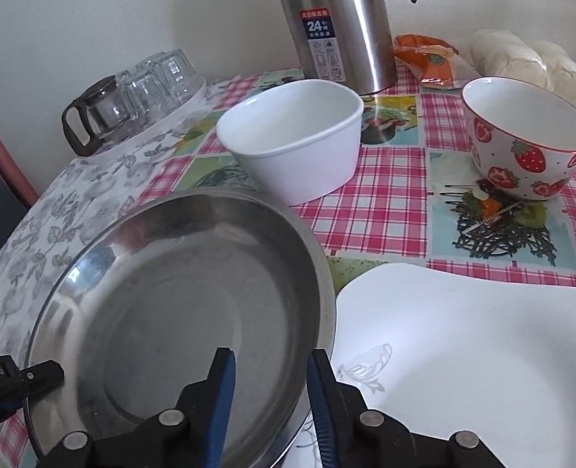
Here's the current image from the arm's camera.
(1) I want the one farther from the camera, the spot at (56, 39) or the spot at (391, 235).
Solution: spot at (56, 39)
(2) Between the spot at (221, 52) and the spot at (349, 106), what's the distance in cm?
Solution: 43.1
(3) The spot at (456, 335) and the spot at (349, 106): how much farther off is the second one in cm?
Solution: 9.1
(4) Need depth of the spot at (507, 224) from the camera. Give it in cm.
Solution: 19.1
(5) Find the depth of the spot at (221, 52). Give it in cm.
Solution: 53.9
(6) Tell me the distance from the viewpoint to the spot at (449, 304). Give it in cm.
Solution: 14.4
